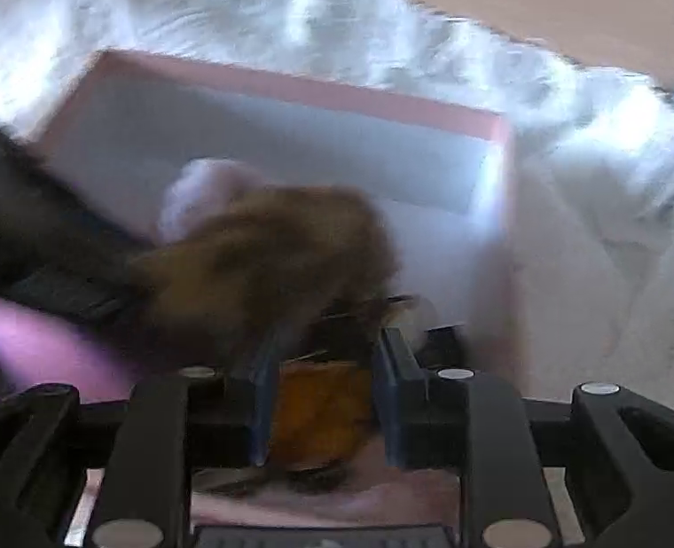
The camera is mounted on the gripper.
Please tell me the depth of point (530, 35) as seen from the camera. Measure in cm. Approximately 32.7 centimetres
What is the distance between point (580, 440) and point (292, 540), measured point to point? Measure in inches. Approximately 1.7 inches
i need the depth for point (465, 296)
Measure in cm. Approximately 30.2 centimetres
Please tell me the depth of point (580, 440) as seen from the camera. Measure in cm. Approximately 8.3 centimetres
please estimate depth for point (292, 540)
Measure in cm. Approximately 6.1 centimetres
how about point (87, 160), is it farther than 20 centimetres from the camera Yes
